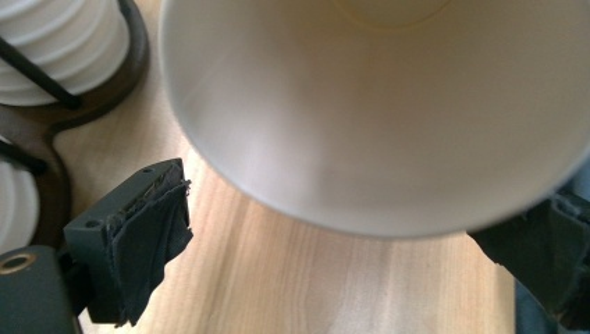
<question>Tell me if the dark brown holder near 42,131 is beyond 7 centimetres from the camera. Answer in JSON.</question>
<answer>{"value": true}</answer>
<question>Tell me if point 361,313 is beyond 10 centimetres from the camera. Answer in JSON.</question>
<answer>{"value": true}</answer>
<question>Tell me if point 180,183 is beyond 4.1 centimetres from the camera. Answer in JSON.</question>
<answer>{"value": true}</answer>
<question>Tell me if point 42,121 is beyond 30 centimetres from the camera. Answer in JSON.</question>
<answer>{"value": false}</answer>
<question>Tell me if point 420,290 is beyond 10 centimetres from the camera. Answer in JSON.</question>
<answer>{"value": true}</answer>
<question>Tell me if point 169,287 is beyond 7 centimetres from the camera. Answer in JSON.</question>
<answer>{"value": true}</answer>
